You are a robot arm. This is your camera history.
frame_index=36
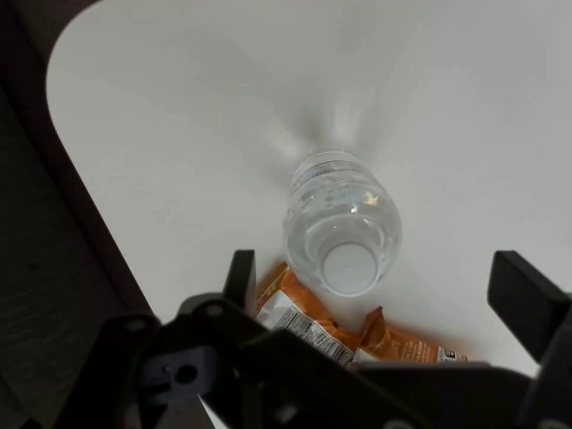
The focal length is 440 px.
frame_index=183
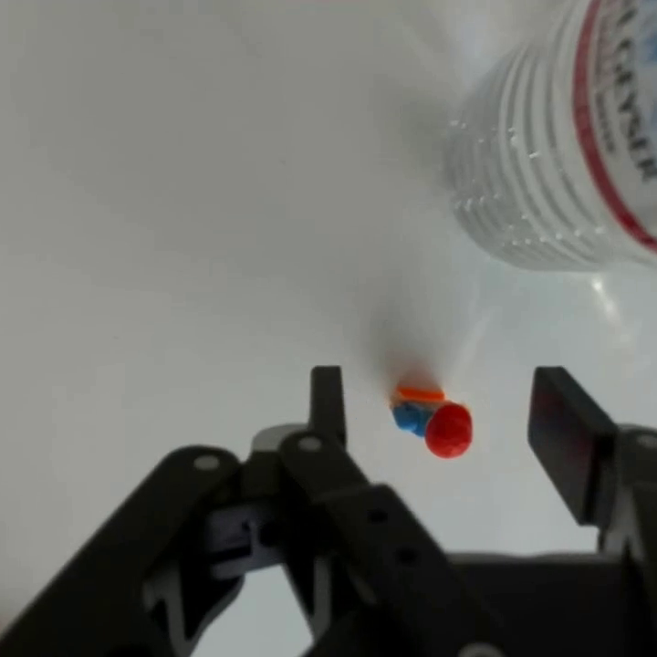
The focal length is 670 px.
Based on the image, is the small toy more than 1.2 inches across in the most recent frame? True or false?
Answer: False
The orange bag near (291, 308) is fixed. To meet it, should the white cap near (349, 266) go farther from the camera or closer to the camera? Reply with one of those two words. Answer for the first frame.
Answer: Farther
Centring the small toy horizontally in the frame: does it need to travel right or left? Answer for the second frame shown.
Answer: Left
